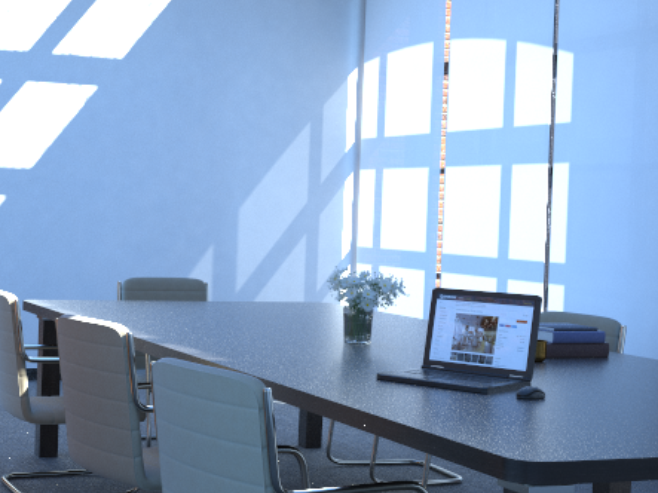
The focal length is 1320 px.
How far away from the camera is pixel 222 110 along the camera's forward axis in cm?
1026

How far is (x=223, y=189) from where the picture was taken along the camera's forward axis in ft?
33.8

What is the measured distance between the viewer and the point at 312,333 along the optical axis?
5.64m

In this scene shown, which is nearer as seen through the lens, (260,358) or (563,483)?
(563,483)

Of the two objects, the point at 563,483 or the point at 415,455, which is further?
the point at 415,455

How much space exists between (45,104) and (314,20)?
7.66ft

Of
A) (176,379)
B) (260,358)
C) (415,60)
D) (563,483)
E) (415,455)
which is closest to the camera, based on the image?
(563,483)

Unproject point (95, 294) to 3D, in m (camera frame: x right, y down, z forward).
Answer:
(-1.76, 0.37, 9.85)

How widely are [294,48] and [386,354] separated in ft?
19.6

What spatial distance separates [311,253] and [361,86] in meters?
1.42

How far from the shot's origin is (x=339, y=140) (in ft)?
35.2

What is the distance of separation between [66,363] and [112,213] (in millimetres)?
5238

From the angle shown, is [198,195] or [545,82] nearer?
[545,82]

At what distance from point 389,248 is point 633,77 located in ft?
9.65

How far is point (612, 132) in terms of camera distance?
7.95m

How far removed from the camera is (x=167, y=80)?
10.0 meters

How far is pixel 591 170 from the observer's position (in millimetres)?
8111

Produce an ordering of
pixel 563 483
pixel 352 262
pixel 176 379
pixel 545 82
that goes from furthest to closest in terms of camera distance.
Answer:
pixel 352 262 → pixel 545 82 → pixel 176 379 → pixel 563 483

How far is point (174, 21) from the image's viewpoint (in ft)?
33.0

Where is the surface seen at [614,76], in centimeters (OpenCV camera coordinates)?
(166, -100, 795)

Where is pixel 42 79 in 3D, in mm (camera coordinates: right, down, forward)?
(-2125, -1242, 9604)

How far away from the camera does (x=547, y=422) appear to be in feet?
11.3

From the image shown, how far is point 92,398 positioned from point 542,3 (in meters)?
5.01
